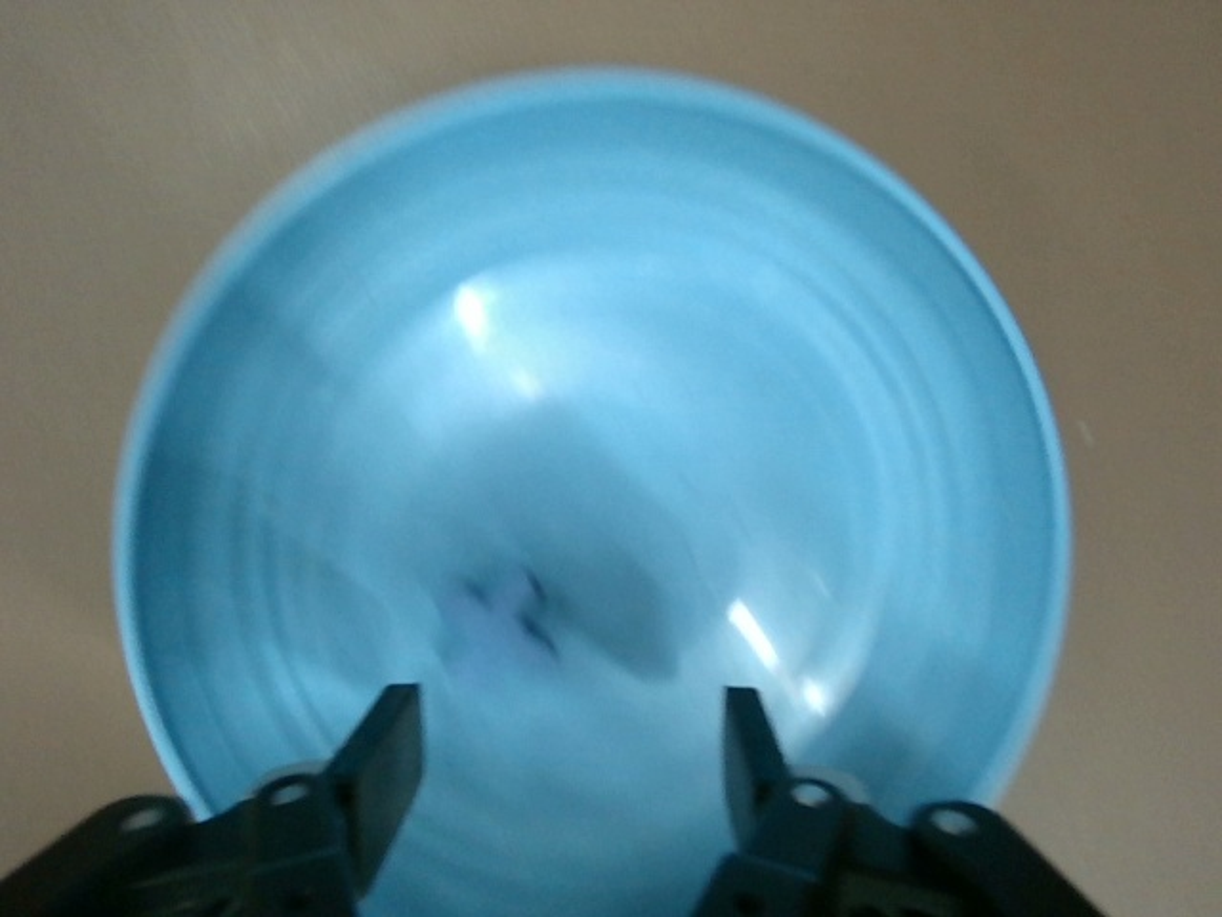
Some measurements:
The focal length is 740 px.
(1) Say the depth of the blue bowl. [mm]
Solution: 172
